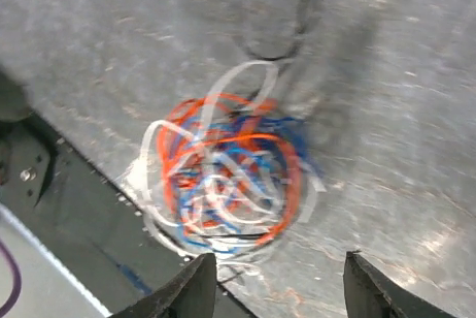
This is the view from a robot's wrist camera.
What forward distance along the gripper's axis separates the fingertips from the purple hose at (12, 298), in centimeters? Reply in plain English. The purple hose at (12, 298) lies ahead of the gripper tips, along the gripper axis, by 11.7 centimeters.
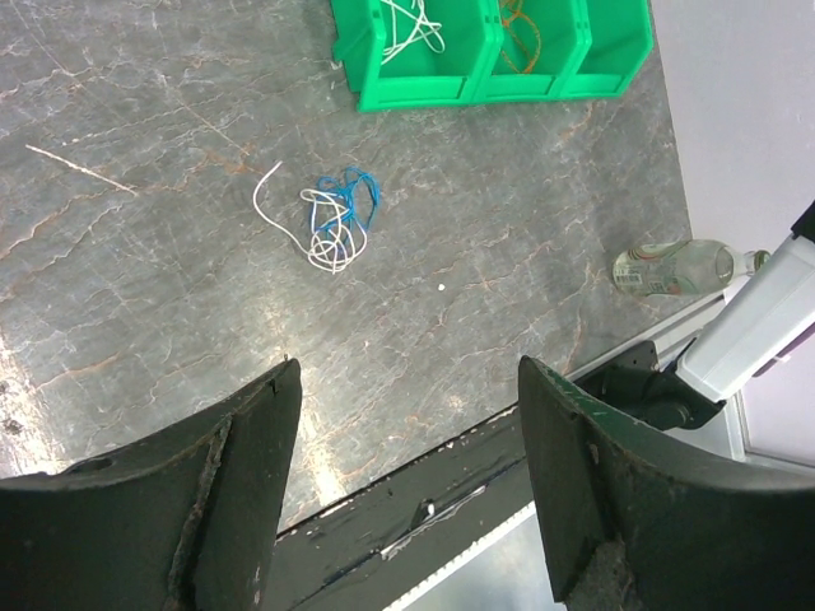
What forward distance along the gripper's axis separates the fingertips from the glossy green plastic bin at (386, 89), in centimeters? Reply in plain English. The glossy green plastic bin at (386, 89) lies ahead of the gripper tips, along the gripper axis, by 33.2 centimeters.
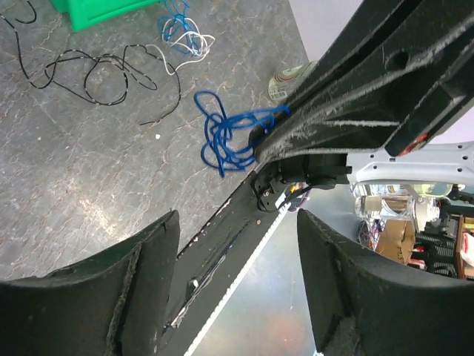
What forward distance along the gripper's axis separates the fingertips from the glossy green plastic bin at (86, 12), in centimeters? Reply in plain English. The glossy green plastic bin at (86, 12) lies ahead of the gripper tips, along the gripper axis, by 23.2 centimeters.
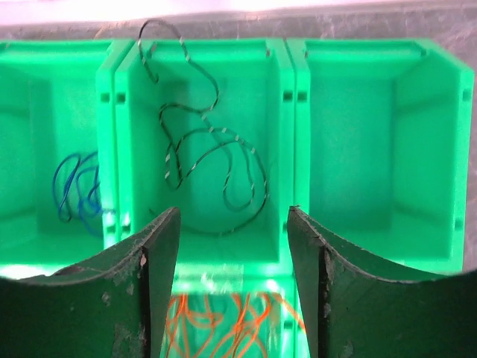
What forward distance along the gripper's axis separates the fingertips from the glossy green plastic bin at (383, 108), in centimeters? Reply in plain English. The glossy green plastic bin at (383, 108) lies ahead of the gripper tips, along the gripper axis, by 14.0 centimeters.
